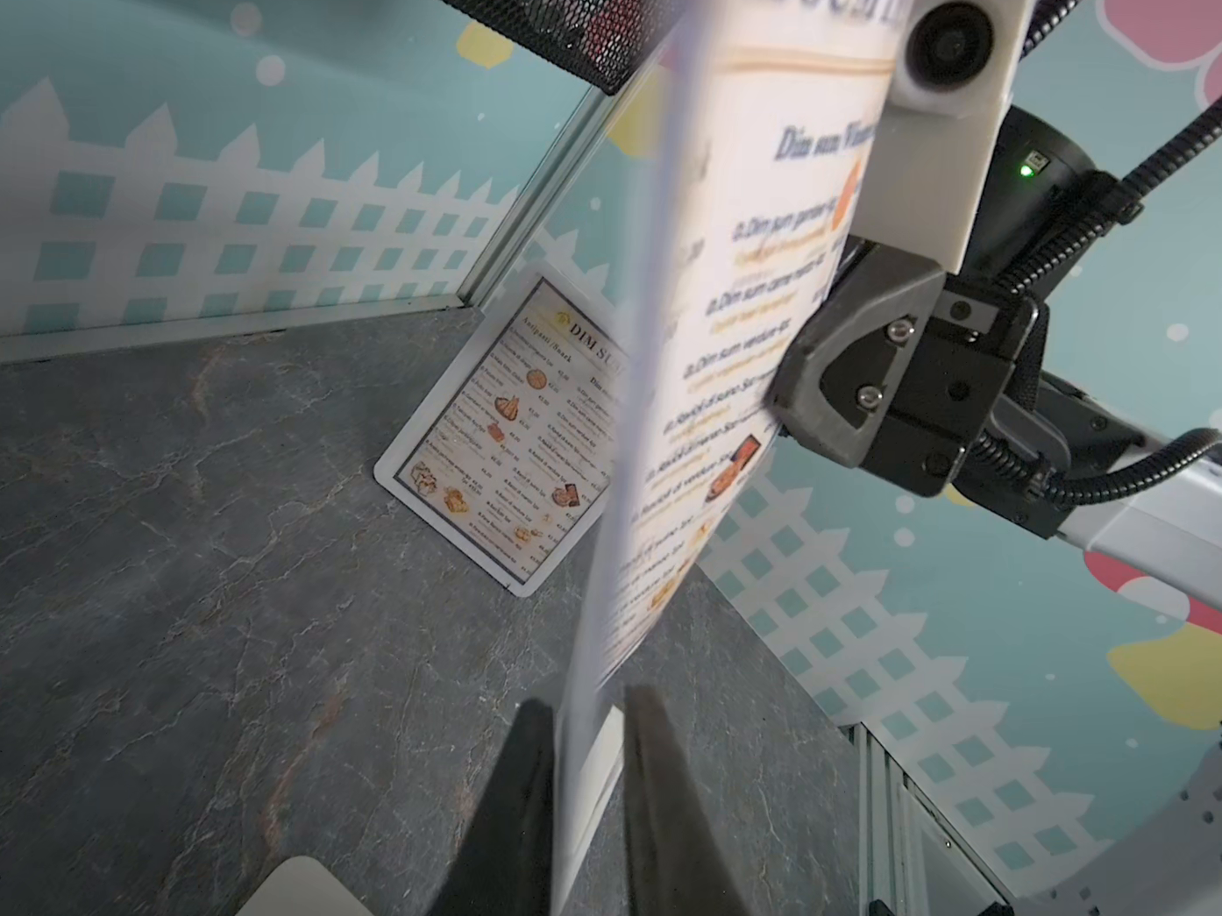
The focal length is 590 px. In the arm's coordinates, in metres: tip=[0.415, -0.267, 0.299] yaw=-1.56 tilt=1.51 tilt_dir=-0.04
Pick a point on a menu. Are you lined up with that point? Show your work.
Menu: at (506, 467)
Going straight down, the gripper lands: below the image
Offset right in the image ≈ 0.074 m
Offset up in the image ≈ 0.326 m
Image right, in the arm's axes = (cos(yaw), sin(yaw)) = (cos(-1.56), sin(-1.56)) = (0.011, -1.000)
Image up, in the arm's axes = (-sin(yaw), cos(yaw)) = (1.000, 0.011)
Move = offset right · image right + offset up · image up = 0.074 · (0.011, -1.000) + 0.326 · (1.000, 0.011) = (0.327, -0.070) m
Target = tip + move = (0.415, -0.267) + (0.327, -0.070) = (0.742, -0.337) m
Distance to move = √(0.327² + (-0.070)²) = 0.334 m
Lined up (within 0.02 m)? 0.334 ≥ 0.02, so no
